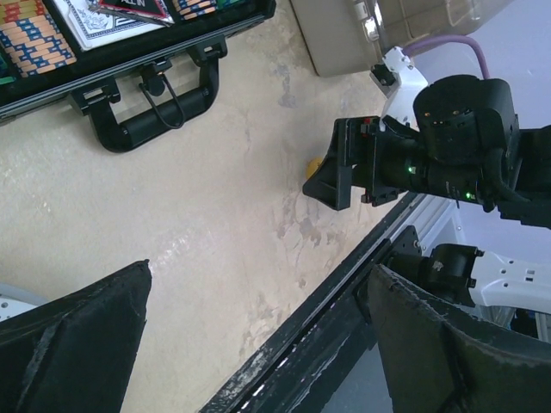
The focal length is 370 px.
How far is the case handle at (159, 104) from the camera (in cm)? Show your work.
Real span ≈ 5.6 cm
Edges: (146, 67), (169, 129)
Span in pixels = √((169 − 146)² + (129 − 67)²) = 66 px
Depth = focal length × real span ÷ span in pixels = 370 × 5.6 ÷ 66 = 31.4 cm
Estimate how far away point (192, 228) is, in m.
0.387
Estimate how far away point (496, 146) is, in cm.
29.2
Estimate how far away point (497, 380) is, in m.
0.062
